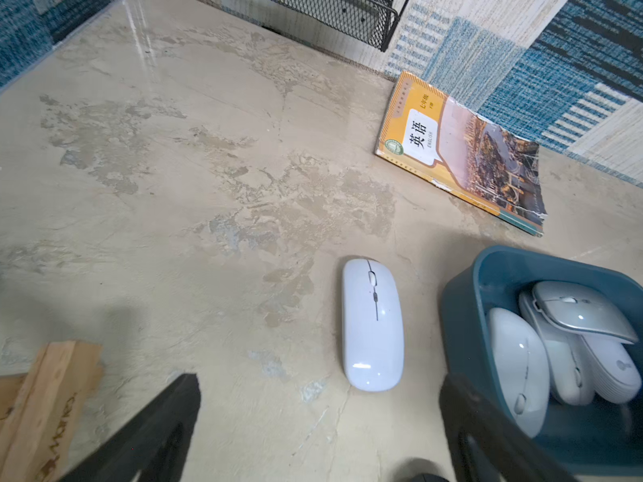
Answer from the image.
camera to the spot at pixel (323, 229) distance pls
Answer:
approximately 28.9 centimeters
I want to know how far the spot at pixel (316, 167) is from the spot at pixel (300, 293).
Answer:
approximately 14.7 centimeters
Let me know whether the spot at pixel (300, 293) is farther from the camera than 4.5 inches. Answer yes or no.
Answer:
yes
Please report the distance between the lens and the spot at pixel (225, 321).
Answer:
approximately 22.6 centimeters
